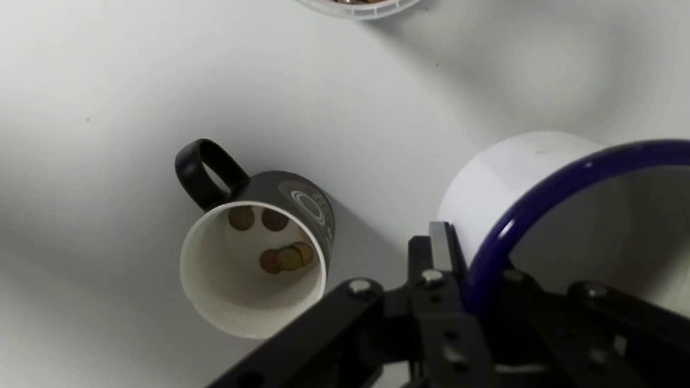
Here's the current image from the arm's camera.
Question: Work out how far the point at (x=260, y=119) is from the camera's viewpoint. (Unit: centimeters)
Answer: 35.7 cm

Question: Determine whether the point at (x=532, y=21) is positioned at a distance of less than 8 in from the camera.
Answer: nope

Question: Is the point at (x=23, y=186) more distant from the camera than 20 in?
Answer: nope

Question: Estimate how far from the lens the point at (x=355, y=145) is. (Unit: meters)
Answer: 0.358 m

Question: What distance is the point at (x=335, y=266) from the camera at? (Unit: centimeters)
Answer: 38.4 cm

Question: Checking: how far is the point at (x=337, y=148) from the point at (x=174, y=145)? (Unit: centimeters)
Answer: 12.2 cm

